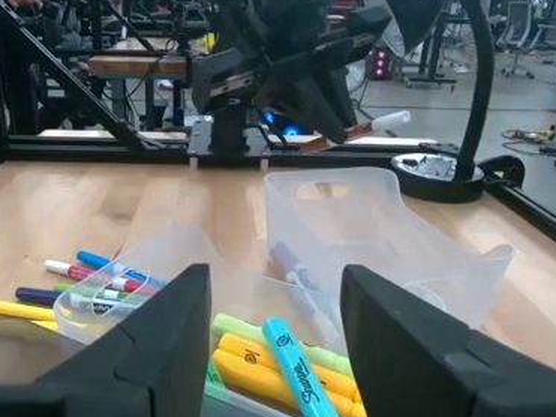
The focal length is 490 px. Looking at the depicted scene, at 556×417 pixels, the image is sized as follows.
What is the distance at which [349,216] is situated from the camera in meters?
0.544

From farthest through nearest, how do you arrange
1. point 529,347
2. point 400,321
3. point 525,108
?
point 525,108 > point 529,347 > point 400,321

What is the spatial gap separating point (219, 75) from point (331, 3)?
105mm

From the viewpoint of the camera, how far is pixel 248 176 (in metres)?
0.726

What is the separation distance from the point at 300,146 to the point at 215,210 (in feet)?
0.820

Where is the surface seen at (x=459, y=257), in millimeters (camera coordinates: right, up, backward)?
(152, -42, -432)

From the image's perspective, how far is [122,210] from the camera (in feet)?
1.910

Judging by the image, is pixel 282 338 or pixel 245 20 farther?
pixel 245 20

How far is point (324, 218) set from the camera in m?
0.555

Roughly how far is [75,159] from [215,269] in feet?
1.324

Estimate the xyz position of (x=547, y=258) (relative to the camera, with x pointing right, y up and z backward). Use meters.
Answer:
(0.283, -0.053, -0.545)

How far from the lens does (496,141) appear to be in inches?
142.74

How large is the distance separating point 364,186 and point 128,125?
393 millimetres

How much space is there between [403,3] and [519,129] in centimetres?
367.9

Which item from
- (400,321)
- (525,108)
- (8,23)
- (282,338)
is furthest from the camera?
(525,108)

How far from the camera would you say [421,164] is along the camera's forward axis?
740 millimetres

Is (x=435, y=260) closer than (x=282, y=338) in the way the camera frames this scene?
No

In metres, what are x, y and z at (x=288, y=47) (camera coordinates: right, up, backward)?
(0.007, 0.129, -0.394)

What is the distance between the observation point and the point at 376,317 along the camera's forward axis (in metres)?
0.086

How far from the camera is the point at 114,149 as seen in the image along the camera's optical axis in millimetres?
740

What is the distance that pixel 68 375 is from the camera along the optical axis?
0.196 ft

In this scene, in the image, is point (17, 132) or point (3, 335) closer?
point (3, 335)

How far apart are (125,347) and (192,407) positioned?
0.079ft
